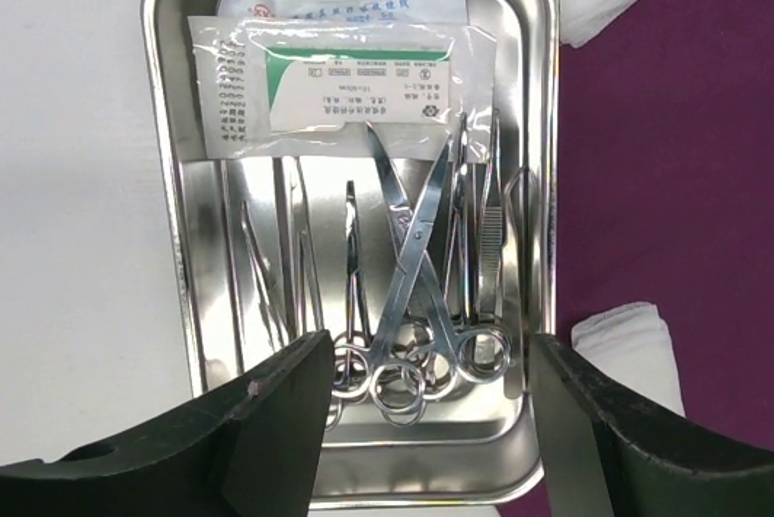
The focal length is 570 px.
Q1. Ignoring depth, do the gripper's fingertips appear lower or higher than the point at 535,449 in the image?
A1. The gripper's fingertips are higher in the image.

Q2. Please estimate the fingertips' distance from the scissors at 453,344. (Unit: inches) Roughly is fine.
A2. 5 inches from the fingertips.

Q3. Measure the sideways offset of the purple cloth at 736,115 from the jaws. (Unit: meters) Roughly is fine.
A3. Just about 0.14 meters right.

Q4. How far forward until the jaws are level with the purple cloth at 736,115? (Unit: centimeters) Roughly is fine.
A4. Looks like 15 centimeters.

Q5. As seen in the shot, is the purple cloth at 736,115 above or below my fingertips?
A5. The purple cloth at 736,115 appears above the fingertips in the shot.

